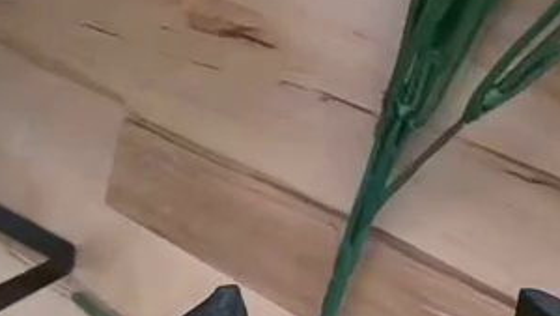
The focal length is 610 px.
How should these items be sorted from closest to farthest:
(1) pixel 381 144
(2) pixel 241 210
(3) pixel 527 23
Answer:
(3) pixel 527 23 → (1) pixel 381 144 → (2) pixel 241 210

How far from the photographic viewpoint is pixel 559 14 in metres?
0.15

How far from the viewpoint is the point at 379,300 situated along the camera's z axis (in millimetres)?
189

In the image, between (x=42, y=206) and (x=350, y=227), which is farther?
(x=42, y=206)

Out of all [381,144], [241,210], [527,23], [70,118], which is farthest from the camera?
[70,118]

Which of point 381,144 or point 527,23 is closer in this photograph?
point 527,23

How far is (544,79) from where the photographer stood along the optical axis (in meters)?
0.15

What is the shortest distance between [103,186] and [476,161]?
0.448ft

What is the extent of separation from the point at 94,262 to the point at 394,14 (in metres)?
0.15

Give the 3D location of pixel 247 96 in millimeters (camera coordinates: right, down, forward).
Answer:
(-10, -19, 194)

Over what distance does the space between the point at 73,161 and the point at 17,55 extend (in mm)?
43

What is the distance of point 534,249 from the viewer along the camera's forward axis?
0.16 metres

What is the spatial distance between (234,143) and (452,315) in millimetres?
88

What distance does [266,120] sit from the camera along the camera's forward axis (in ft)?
0.63

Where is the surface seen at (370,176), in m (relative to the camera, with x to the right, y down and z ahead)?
(0.028, 0.006, 0.180)

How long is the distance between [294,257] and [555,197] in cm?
8.5

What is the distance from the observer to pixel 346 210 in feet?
0.61

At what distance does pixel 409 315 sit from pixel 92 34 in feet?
0.47

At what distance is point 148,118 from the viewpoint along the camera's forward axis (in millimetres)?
214

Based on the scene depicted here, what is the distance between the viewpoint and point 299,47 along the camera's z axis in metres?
0.18

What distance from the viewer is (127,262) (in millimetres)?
234

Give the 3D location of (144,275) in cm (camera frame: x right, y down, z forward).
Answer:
(-5.1, 4.5, 23.2)

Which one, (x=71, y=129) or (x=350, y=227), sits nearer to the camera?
(x=350, y=227)
